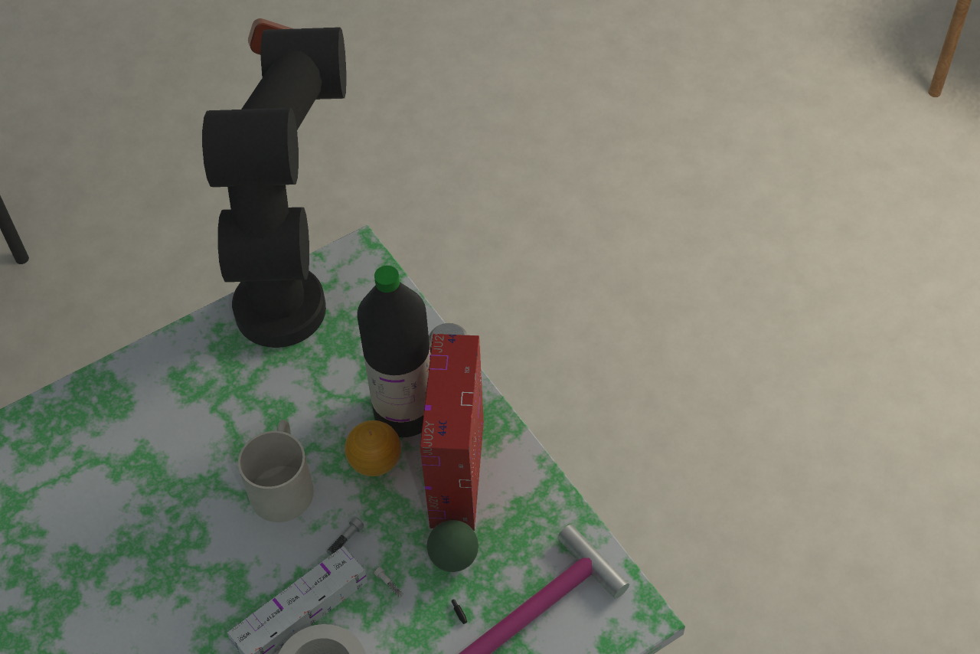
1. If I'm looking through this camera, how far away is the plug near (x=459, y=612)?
1.80 meters
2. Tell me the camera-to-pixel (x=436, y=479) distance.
1.77 meters
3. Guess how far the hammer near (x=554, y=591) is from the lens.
1.80 meters
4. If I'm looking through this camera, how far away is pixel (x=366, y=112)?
3.22 meters
